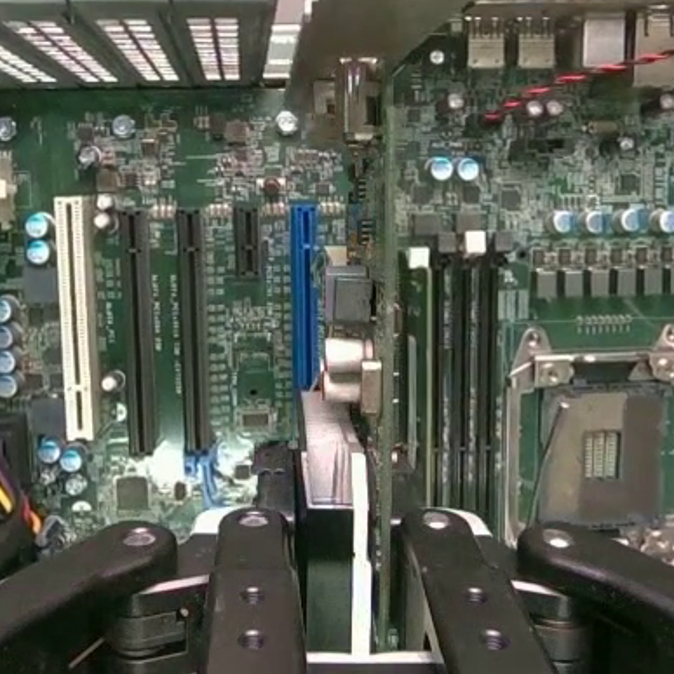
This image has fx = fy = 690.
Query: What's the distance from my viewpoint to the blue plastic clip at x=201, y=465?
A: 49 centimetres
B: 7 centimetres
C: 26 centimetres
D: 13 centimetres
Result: C
